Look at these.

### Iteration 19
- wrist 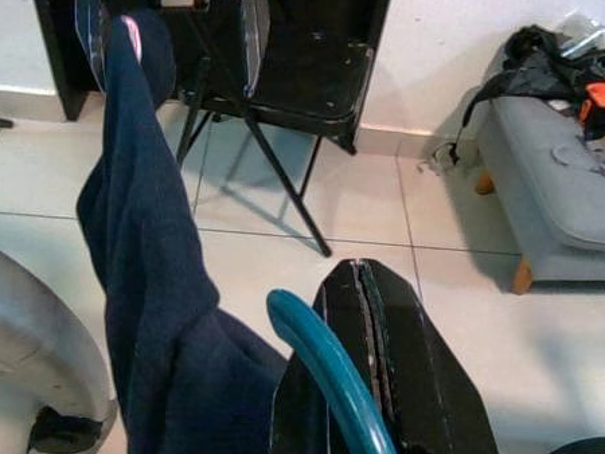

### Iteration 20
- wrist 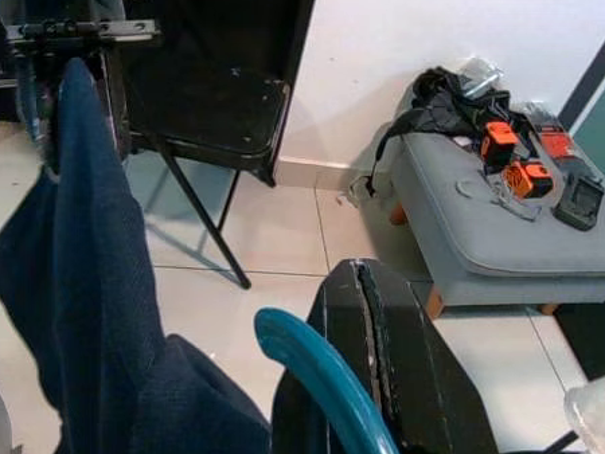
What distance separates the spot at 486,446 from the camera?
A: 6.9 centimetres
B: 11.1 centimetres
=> A
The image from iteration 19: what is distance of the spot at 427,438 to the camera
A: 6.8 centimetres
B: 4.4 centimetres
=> A
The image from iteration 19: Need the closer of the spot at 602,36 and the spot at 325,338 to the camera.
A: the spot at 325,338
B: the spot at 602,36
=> A
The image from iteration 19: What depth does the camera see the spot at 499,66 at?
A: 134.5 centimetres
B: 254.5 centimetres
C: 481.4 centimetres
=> A
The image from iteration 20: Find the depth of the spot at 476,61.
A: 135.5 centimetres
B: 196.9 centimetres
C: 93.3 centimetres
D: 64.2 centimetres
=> A
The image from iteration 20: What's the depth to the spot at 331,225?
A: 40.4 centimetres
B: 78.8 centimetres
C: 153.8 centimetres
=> C
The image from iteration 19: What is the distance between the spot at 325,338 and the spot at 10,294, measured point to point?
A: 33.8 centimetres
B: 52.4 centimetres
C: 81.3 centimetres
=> B
